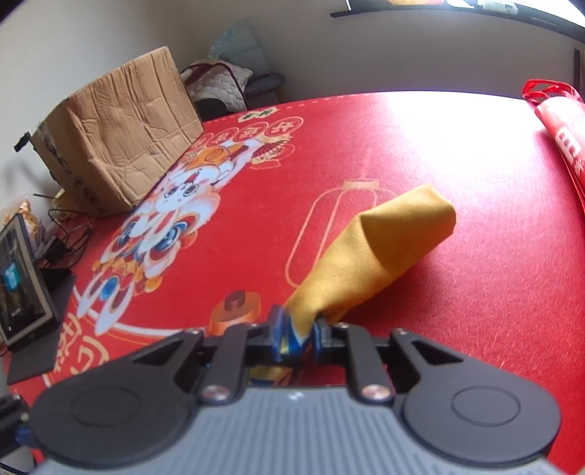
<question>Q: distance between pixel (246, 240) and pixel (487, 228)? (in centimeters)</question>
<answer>I get 23.8 centimeters.</answer>
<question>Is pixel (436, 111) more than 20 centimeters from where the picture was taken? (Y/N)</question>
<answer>Y</answer>
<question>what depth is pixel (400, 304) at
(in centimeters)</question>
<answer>About 18.3 centimeters.</answer>
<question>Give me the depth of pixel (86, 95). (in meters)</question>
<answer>Pixel (86, 95) sits about 0.285 meters away.</answer>
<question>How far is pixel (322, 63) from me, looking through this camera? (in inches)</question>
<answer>42.6 inches.</answer>
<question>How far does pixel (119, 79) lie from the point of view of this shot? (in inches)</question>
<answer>Estimated at 13.3 inches.</answer>
